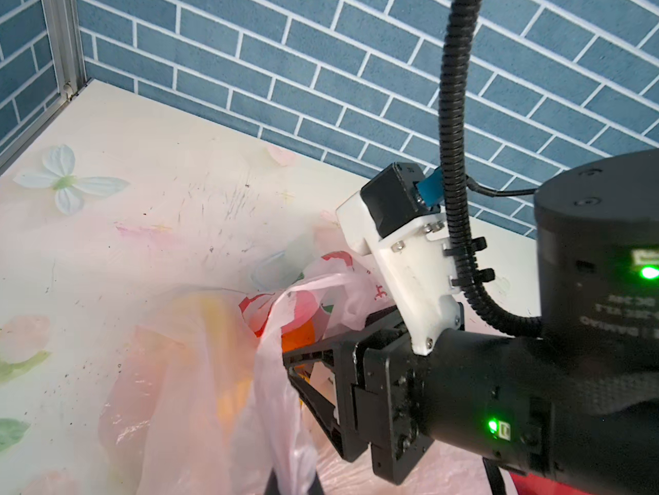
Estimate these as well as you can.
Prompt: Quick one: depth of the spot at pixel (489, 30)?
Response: approx. 53.9 cm

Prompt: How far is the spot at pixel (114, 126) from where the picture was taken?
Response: approx. 48.5 cm

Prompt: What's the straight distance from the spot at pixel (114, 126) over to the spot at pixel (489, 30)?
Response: approx. 55.3 cm

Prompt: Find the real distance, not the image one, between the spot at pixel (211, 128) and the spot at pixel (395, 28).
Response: approx. 31.3 cm

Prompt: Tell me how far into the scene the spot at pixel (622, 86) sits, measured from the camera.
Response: approx. 59.8 cm

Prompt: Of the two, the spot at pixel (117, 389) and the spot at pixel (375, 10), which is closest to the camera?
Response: the spot at pixel (117, 389)

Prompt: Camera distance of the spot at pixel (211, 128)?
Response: approx. 57.2 cm

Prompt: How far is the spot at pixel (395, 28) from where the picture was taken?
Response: approx. 53.2 cm

